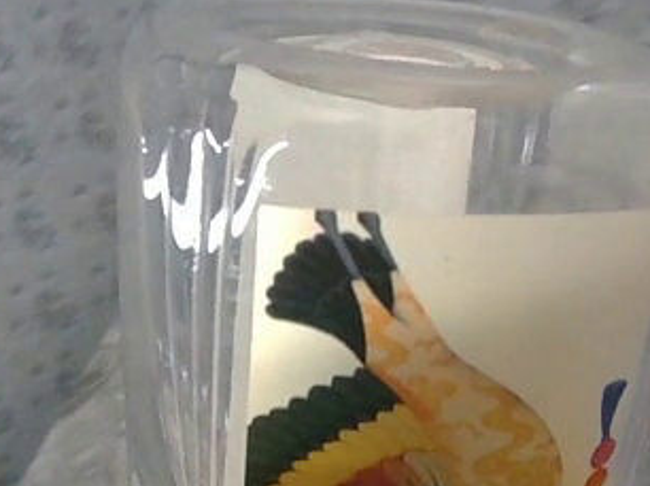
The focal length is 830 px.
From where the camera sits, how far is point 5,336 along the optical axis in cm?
82.2

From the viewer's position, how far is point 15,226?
81.6cm

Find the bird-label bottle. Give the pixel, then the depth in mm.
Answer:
(413, 440), 80 mm

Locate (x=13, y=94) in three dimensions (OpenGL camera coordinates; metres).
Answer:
(-0.290, 0.139, -0.797)

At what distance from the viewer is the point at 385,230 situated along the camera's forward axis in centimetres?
7.4

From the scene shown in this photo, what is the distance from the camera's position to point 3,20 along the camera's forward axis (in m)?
0.780

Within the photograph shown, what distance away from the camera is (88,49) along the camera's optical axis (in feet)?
2.762

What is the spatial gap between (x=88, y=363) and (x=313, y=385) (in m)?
0.855

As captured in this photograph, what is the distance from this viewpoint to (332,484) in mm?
81

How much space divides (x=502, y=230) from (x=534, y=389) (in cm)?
1.7

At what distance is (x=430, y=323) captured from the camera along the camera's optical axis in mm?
77

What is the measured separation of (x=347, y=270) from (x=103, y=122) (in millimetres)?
830

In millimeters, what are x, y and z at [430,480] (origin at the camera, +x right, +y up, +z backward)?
(10, -23, -81)

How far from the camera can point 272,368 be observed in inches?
3.07
